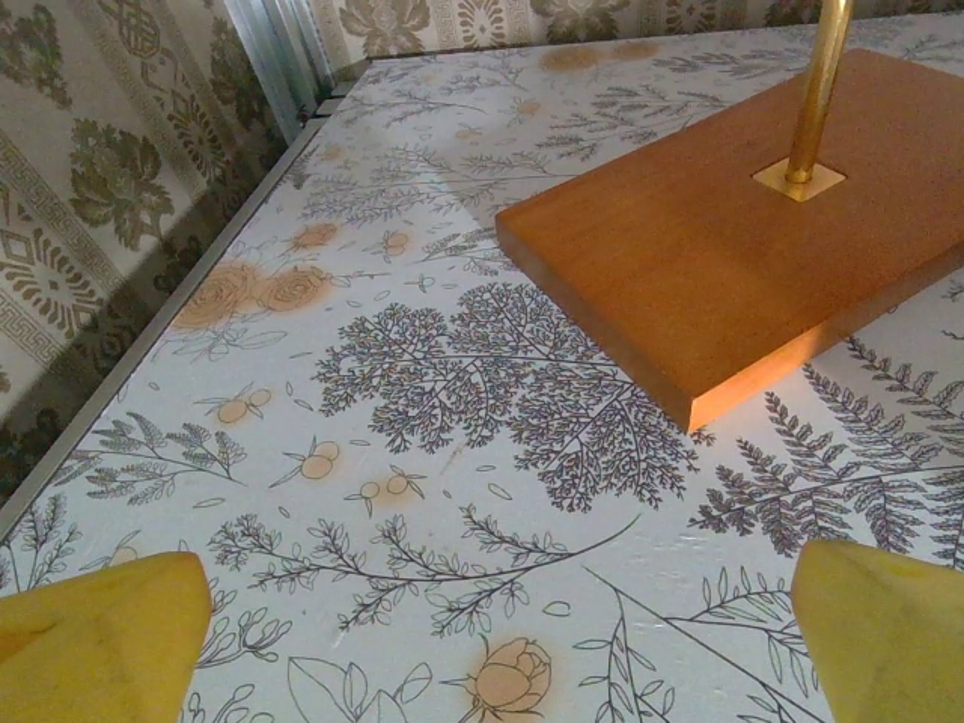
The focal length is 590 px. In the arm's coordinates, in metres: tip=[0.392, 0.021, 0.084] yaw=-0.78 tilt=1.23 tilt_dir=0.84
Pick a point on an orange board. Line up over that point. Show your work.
Orange board: at (711, 282)
Where the gripper would land: (537, 695)
Gap right in the image ≈ 0.069 m
Gap up in the image ≈ 0.118 m
Image right, in the arm's axes = (cos(yaw), sin(yaw)) = (cos(-0.78), sin(-0.78)) = (0.711, -0.703)
Image up, in the arm's axes = (-sin(yaw), cos(yaw)) = (0.703, 0.711)
Move = gap right × image right + gap up × image up = 0.069 × (0.711, -0.703) + 0.118 × (0.703, 0.711) = (0.132, 0.035) m
New position = tip + move = (0.392, 0.021) + (0.132, 0.035) = (0.524, 0.056) m
Distance to move = √(0.132² + 0.035²) = 0.137 m
Lined up before moving (within 0.02 m)? 0.137 ≥ 0.02, so no
